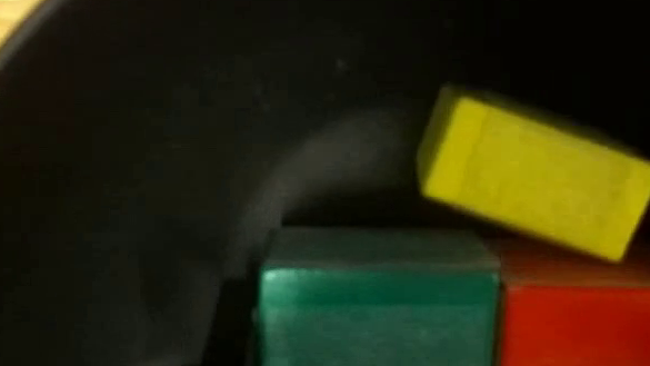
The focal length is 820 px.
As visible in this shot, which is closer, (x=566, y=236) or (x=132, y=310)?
(x=566, y=236)

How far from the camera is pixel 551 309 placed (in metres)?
0.136

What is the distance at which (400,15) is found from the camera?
0.143 meters

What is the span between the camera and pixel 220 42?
13.8 cm

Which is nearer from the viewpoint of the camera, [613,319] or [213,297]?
[613,319]

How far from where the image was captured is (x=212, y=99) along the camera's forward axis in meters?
0.149

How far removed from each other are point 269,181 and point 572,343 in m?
0.066

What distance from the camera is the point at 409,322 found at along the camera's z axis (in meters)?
0.139

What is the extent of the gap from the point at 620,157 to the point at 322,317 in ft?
0.184

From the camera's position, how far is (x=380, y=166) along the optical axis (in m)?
0.166

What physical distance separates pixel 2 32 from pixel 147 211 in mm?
52

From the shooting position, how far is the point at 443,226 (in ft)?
0.553

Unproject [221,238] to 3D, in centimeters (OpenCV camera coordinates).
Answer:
(-2.1, 1.2, 16.7)

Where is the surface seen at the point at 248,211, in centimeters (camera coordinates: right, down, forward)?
(-1.6, 0.6, 16.7)

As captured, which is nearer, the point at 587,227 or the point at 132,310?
the point at 587,227

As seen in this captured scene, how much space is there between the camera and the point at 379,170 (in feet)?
0.546
